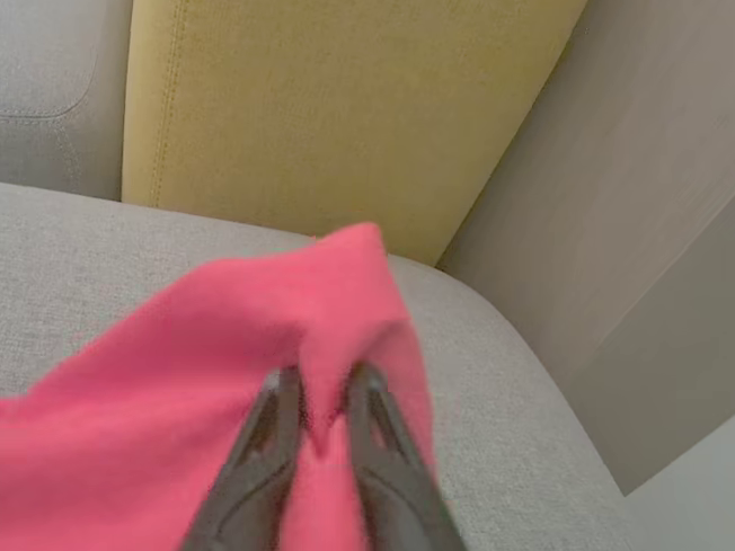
Can you see whether the beige wall panel at (x=723, y=170) or the point at (x=671, y=411) is farther from the camera? Use a full sentence.
Answer: Of the beige wall panel at (x=723, y=170) and the point at (x=671, y=411), the one sitting further away is the point at (x=671, y=411).
Which is nearer in depth, the point at (x=239, y=186) or the point at (x=694, y=132)? Use a full sentence.
Answer: Depth-wise, of the point at (x=239, y=186) and the point at (x=694, y=132), the nearer is the point at (x=694, y=132).
I want to know how far the point at (x=665, y=238) is from the camera. Answer in metres. Use a full sentence.
Answer: Relative to the camera, the point at (x=665, y=238) sits at a depth of 0.387 m.
What's the depth of the point at (x=62, y=82) in this frame? Answer in metres. Use a full sentence.
Answer: The point at (x=62, y=82) is at a depth of 0.483 m.
Camera-to-point at (x=90, y=305) range? Answer in metres. Use a full sentence.
Answer: The distance from the camera to the point at (x=90, y=305) is 0.247 m.
In this picture, how far from the camera is the point at (x=97, y=95)? Answer in metres. Use a full sentence.
Answer: The point at (x=97, y=95) is at a depth of 0.510 m.
